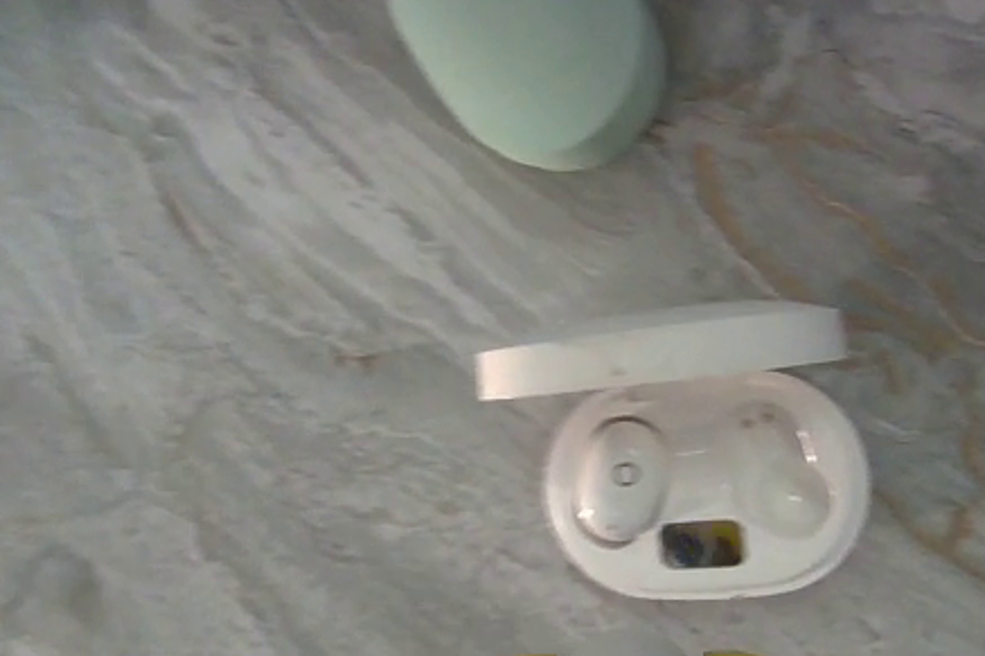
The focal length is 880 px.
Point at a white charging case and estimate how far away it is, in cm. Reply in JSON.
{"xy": [675, 370], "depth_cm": 12.2}
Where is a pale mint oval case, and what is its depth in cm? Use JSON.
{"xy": [519, 14], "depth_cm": 15.6}
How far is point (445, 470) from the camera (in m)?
0.193
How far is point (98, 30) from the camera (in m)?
0.219
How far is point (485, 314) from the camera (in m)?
0.189
